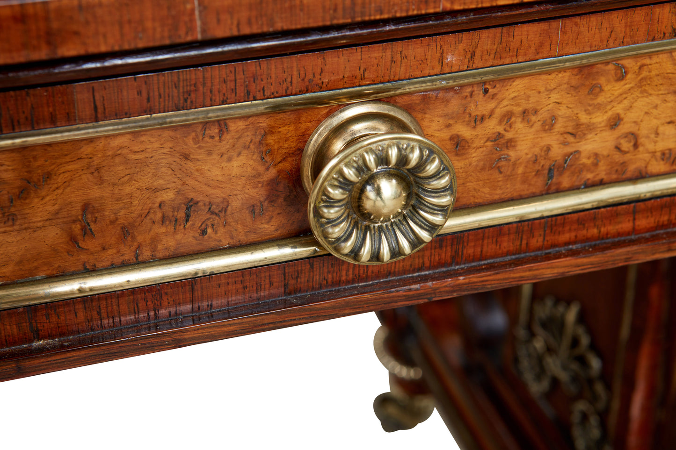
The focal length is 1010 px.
(1) Is the brass ornament at 375,184 small enough across to fit a 9 cm opening?
Solution: Yes.
(2) What's the camera depth reading for the domed knob center at 384,195? A rough figure will do.
Solution: Its depth is about 26 cm.
